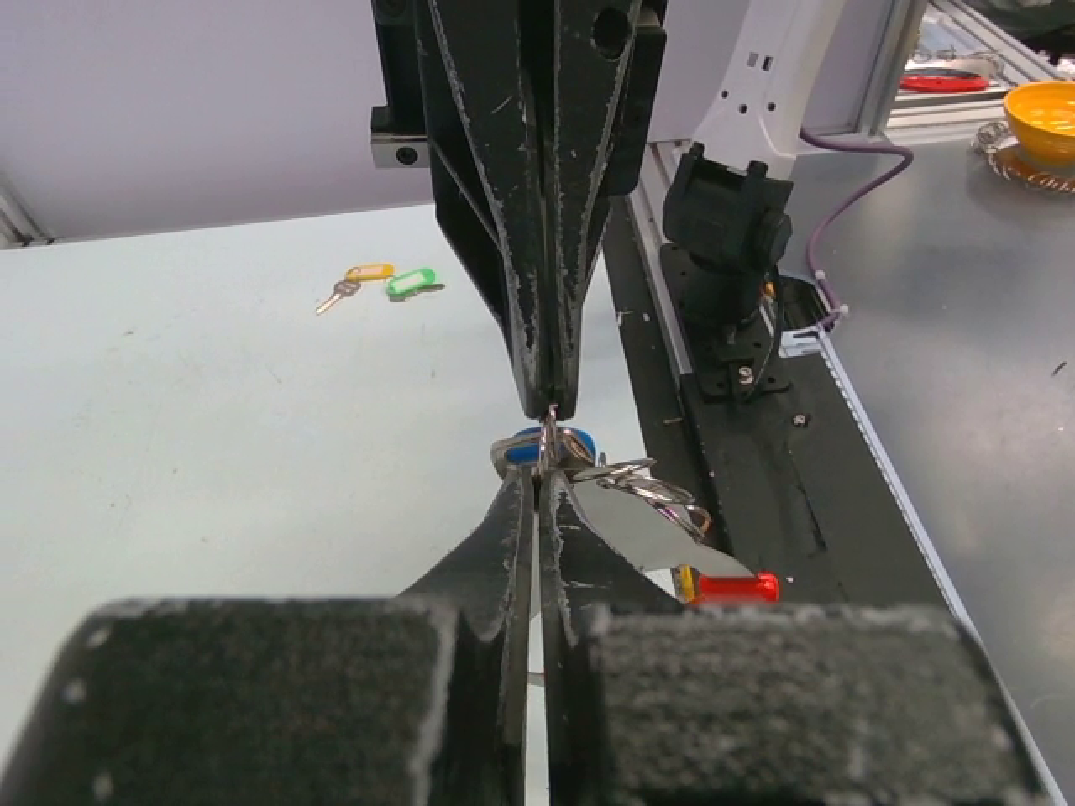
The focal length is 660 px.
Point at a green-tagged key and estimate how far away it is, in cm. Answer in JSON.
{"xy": [420, 281], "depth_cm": 63.8}
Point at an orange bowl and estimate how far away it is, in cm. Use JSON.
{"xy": [1038, 108], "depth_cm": 70.2}
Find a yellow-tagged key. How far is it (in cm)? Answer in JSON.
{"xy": [367, 272], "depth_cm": 65.9}
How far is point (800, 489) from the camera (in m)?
0.456
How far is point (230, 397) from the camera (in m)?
0.559
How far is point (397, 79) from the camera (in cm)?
17.8
